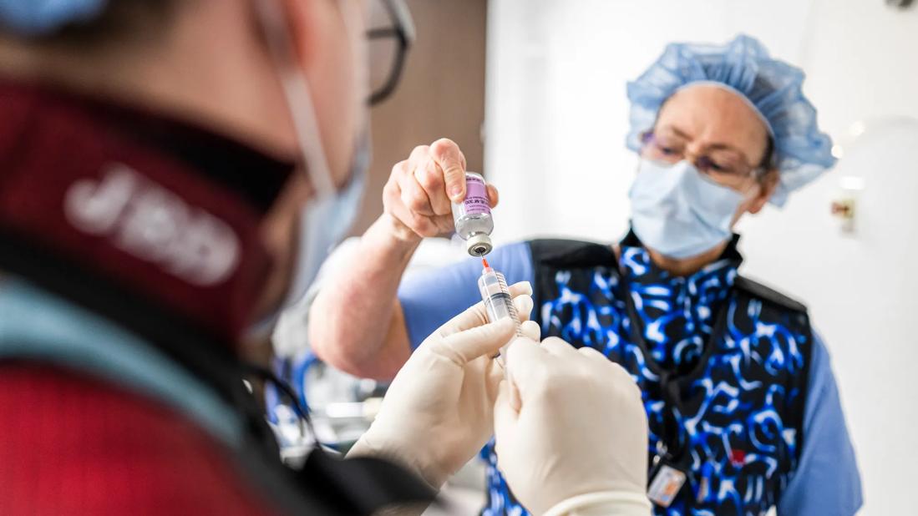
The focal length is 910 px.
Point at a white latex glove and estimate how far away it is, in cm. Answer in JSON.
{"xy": [446, 394], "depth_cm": 69.9}
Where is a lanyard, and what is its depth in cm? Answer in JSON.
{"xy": [668, 377], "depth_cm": 86.5}
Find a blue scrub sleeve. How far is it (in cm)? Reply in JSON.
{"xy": [824, 452], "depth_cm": 93.3}
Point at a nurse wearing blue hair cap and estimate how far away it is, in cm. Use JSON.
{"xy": [654, 293], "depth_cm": 90.7}
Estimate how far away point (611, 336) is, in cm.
84.7
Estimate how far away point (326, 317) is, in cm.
91.9
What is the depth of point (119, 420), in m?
0.44
